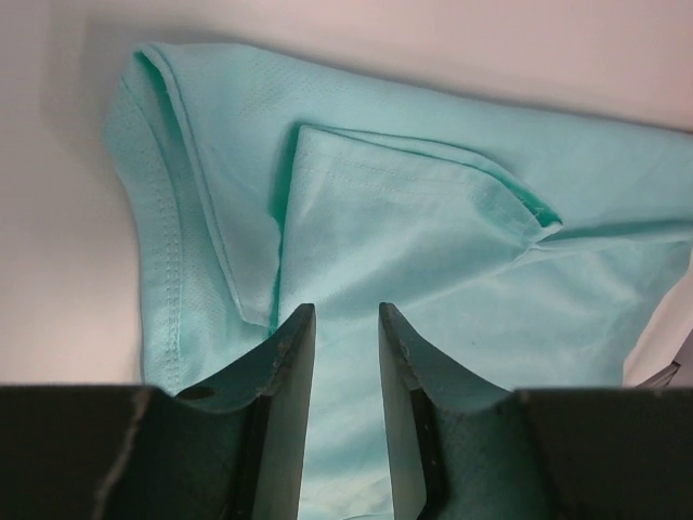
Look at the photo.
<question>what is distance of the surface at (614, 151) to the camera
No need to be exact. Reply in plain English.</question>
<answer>Along the camera's viewing axis, the surface at (614, 151) is 28 centimetres out.</answer>
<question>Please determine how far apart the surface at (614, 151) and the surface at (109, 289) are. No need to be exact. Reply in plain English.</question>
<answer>As the crow flies, the surface at (614, 151) to the surface at (109, 289) is 31 centimetres.</answer>
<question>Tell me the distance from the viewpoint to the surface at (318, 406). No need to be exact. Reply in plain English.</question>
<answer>The surface at (318, 406) has a depth from the camera of 24 centimetres.</answer>
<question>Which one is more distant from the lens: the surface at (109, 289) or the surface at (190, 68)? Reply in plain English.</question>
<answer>Ranking the surface at (109, 289) and the surface at (190, 68) by depth, the farther comes out as the surface at (109, 289).</answer>
